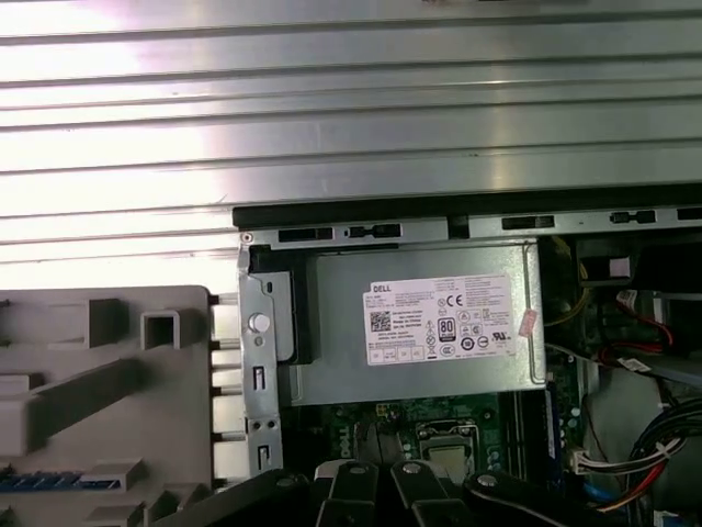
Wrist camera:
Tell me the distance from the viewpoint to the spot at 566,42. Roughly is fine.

It's about 15 in away.

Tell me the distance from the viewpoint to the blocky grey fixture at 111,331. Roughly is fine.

It's about 14 in away.

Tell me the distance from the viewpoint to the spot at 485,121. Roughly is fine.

It's about 15 in away.

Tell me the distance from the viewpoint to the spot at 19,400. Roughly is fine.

It's about 9 in away.

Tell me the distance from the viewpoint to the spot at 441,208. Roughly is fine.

It's about 9 in away.

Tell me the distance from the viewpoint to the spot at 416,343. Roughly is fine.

It's about 9 in away.

